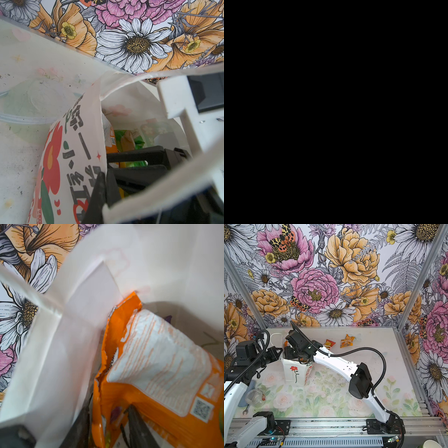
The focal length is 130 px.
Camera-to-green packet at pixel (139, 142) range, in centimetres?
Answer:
Approx. 24.3cm.
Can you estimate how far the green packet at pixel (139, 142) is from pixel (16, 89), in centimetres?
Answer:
Approx. 34.0cm.
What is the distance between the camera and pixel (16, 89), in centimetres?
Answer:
Approx. 32.7cm.
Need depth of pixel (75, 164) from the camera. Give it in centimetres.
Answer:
Approx. 12.0cm.
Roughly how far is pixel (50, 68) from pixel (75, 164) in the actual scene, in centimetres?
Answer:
Approx. 38.4cm.
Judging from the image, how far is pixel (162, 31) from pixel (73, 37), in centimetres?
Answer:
Approx. 35.8cm.
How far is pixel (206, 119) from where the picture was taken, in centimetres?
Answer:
Approx. 9.1cm.
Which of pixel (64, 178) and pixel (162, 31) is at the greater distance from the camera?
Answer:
Pixel (162, 31).
